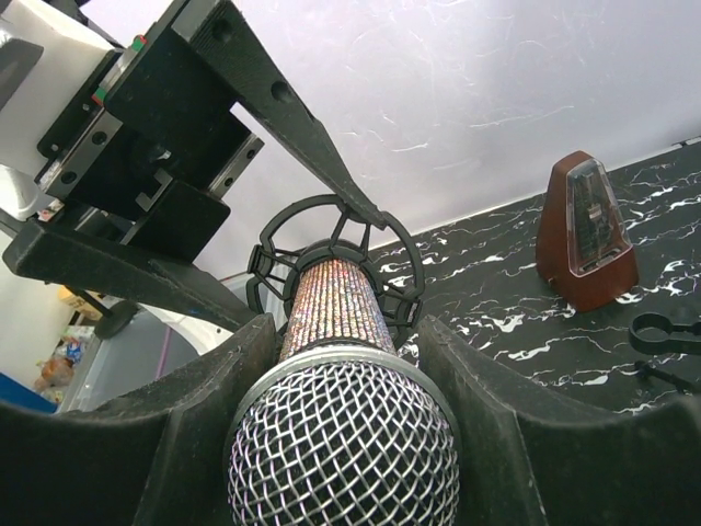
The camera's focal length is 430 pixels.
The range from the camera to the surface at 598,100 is 67.3 centimetres.
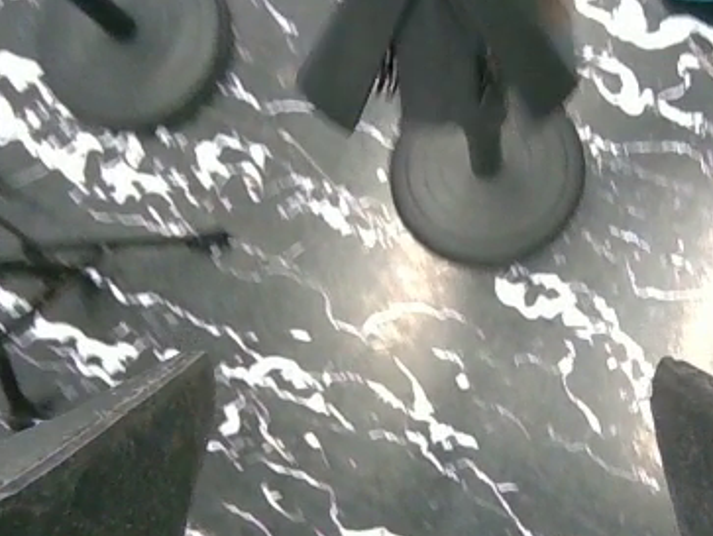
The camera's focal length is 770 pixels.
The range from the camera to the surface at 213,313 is 45.4 centimetres.
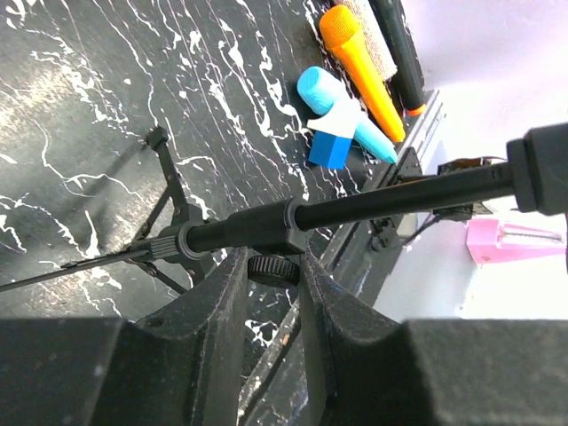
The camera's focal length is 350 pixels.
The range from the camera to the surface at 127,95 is 27.2 centimetres.
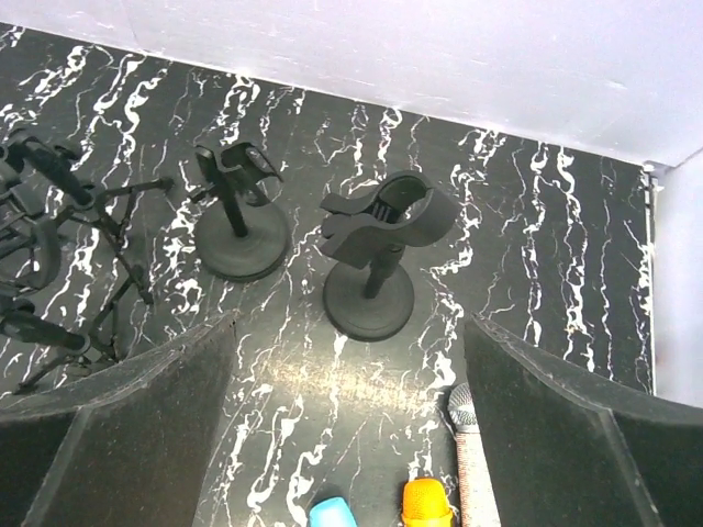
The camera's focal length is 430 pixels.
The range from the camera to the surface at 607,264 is 57.0 centimetres.
